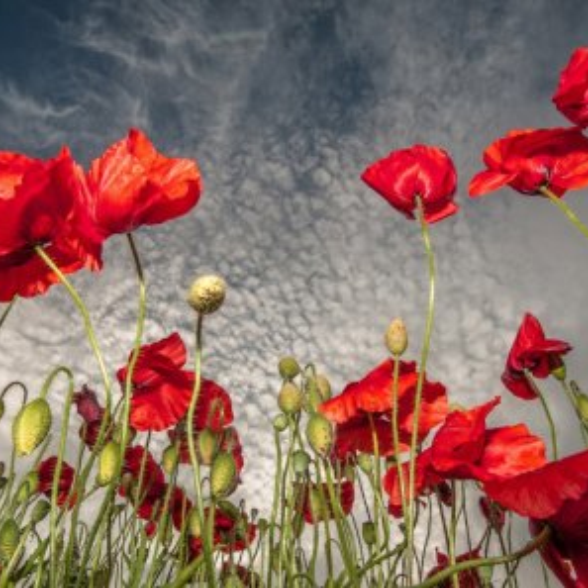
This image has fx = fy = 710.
Work out how far the green seed pod at <30, 426> is from point <62, 195>. Tell me briefly. -> Approximately 0.092 m.
How far from the camera would you say the green seed pod at <30, 426> is? Tell me briefly. -> Somewhere near 0.278 m.
Which is nearer to us in this shot, the red poppy flower at <6, 224> or point <549, 167>? Tell me briefly. -> The red poppy flower at <6, 224> is in front.
Please tell me the depth of point <161, 408> as seen from the camera. Tell me briefly. -> About 0.398 m.
Distance of the red poppy flower at <6, 224> relative to point <161, 408>? Tell me briefly. -> Just about 0.160 m.
Is distance camera to point <62, 195> smaller than 0.4 m? Yes or no? -> Yes
depth from camera for point <149, 208>
Tell me briefly. -> About 0.284 m.
What's the straight distance from point <149, 208> over to point <549, 167>? Tell me briefly. -> Just about 0.193 m.
